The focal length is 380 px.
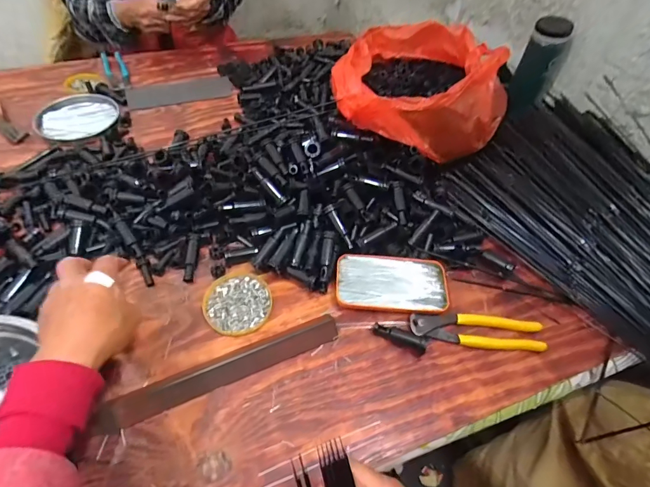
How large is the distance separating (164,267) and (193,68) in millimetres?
540

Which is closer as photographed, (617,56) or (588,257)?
(588,257)

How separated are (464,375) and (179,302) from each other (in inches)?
14.23

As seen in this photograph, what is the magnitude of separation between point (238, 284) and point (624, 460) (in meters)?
0.604

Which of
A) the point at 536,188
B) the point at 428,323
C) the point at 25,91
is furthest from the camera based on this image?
the point at 25,91

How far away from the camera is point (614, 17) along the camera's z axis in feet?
2.025

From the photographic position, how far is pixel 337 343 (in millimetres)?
462

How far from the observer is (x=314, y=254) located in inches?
19.76

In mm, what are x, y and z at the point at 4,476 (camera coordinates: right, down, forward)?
(-194, 141, 230)

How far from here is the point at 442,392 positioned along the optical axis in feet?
1.441

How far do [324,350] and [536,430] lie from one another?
0.539 meters

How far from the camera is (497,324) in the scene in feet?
1.594

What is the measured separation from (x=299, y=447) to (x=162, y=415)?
14.9 cm

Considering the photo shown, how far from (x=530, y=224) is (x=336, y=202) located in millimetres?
296

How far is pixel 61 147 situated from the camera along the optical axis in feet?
2.086

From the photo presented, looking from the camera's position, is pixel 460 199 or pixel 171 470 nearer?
pixel 171 470

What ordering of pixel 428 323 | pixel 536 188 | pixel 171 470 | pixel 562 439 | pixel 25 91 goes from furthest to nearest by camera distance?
pixel 25 91 → pixel 562 439 → pixel 536 188 → pixel 428 323 → pixel 171 470

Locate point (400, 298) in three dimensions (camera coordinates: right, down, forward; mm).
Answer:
(98, 72, 495)

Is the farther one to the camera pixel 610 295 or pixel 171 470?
pixel 610 295

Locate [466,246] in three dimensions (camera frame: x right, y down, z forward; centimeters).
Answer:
(20.0, 0.5, 53.7)

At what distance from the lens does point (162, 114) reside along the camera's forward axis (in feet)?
2.401

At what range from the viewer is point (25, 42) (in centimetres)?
143.7

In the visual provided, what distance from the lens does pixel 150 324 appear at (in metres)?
0.462
